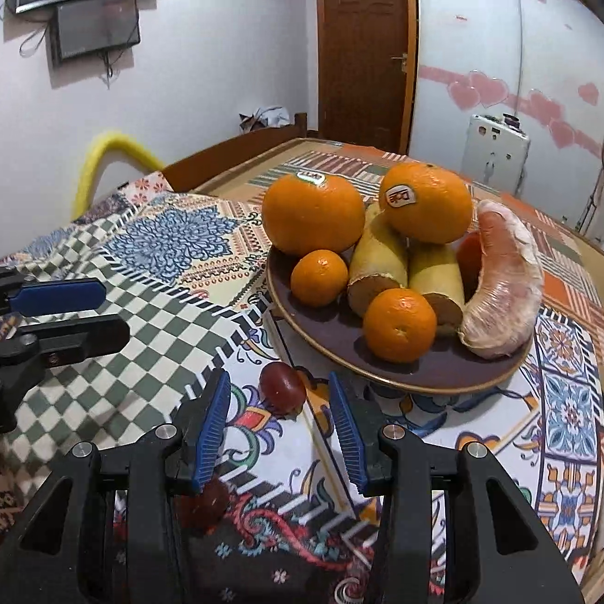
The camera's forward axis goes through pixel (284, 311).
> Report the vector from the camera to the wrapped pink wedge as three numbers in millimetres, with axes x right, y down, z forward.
(134, -12, 130)
